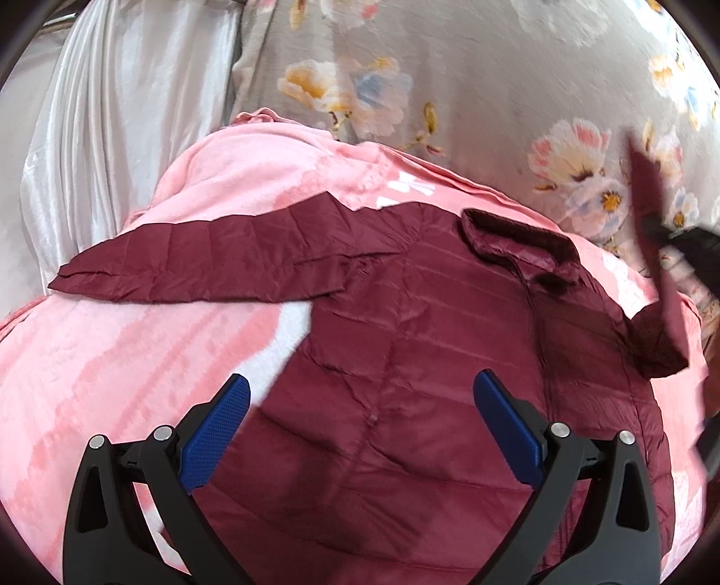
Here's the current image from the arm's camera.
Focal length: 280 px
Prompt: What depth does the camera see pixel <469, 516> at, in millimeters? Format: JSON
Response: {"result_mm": 119}

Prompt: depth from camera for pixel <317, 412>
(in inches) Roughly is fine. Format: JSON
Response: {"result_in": 7}

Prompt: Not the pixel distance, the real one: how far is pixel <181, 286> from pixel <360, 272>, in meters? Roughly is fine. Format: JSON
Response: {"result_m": 0.20}

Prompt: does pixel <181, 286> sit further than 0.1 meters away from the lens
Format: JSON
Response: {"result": true}

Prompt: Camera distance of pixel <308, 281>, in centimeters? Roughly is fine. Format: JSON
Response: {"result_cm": 28}

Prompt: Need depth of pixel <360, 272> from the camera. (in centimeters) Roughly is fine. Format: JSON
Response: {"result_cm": 30}

